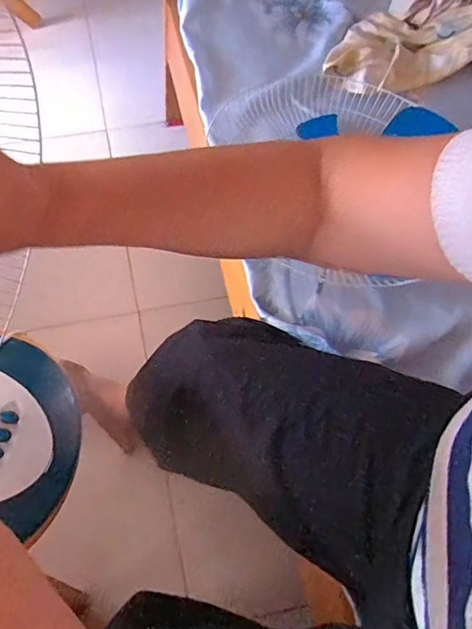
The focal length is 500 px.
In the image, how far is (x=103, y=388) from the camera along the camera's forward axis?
950 mm

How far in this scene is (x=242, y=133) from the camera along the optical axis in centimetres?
84.0

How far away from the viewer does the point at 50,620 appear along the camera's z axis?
25.1 centimetres

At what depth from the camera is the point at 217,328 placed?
0.68 m

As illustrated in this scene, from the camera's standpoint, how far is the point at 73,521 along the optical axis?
106.8 cm

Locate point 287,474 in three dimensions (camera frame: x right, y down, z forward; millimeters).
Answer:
(50, 174, 596)

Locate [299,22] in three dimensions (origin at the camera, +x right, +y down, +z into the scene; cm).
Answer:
(12.8, -62.0, 101.4)

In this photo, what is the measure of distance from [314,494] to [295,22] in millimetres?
959

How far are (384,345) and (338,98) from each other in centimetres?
49.7

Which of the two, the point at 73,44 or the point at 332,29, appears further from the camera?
the point at 73,44

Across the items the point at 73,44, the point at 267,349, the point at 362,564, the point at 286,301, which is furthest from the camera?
the point at 73,44

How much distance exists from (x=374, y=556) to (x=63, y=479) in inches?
13.03

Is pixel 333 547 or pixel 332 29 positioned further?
pixel 332 29

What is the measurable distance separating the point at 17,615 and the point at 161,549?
93.0 centimetres

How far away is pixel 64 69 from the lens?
1.53m

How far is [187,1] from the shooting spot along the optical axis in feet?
3.31

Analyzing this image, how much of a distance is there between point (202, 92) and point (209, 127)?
76 mm

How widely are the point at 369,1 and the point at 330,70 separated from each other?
0.24m

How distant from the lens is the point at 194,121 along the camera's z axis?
1.02 metres

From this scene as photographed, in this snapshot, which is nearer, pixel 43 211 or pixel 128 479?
pixel 43 211

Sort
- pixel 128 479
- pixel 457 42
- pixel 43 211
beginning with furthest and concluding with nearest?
pixel 128 479 → pixel 457 42 → pixel 43 211

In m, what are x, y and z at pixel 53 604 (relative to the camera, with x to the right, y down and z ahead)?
(-0.094, 0.144, 0.259)

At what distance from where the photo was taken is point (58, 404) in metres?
0.58
